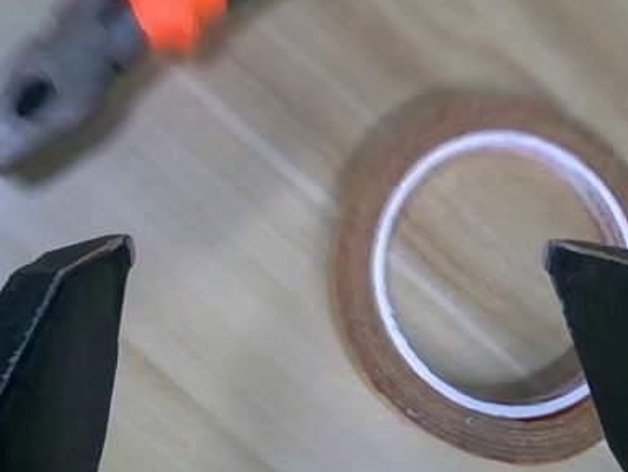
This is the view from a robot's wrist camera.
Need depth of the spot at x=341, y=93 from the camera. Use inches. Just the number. 7.5
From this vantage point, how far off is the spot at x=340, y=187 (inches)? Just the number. 7.4
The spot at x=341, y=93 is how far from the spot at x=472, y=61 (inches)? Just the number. 1.7
